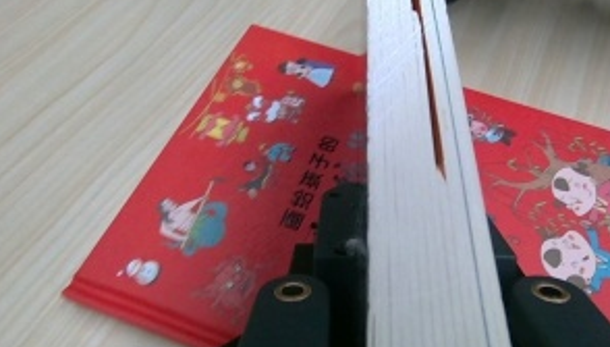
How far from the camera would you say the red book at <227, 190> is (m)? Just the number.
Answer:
0.214
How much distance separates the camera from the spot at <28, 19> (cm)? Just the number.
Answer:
29.8
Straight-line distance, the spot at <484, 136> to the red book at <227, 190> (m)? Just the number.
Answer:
0.132
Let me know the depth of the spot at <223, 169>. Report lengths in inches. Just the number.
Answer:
8.7
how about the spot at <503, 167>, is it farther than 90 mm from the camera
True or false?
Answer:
true
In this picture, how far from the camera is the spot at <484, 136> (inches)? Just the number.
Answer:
8.9
